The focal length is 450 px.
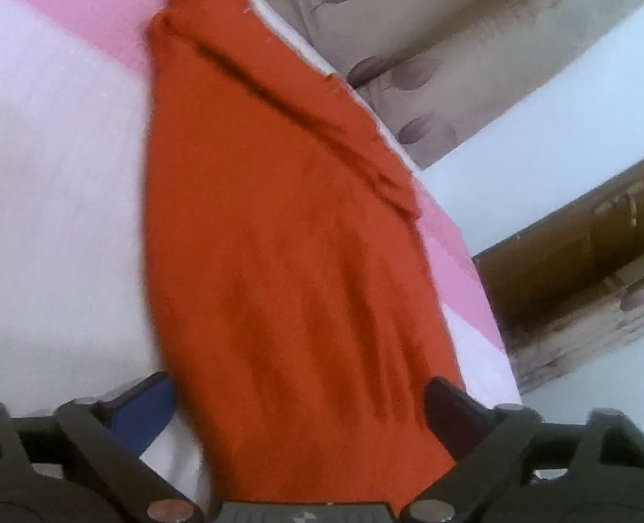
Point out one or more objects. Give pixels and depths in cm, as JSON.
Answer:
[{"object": "orange garment", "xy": [284, 211], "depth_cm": 28.2}]

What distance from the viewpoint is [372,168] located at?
463mm

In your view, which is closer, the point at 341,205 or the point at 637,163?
the point at 341,205

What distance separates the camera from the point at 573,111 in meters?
0.783

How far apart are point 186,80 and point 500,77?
2.034ft

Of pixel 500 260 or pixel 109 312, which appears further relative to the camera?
pixel 500 260

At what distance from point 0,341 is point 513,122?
2.905 feet

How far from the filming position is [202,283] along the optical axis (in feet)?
0.639

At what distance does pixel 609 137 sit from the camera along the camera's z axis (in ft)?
2.771

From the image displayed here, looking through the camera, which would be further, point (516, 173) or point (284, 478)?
point (516, 173)

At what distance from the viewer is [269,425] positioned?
18.0 centimetres

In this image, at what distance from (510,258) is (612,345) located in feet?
2.201

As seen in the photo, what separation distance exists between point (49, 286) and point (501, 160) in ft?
2.977

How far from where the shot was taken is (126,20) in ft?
0.797

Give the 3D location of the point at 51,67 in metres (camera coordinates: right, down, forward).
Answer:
(-0.130, -0.096, 0.174)

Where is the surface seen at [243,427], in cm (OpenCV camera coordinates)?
(-3.1, 6.6, 16.9)

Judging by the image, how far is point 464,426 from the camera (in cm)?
11.7

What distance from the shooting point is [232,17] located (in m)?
0.359
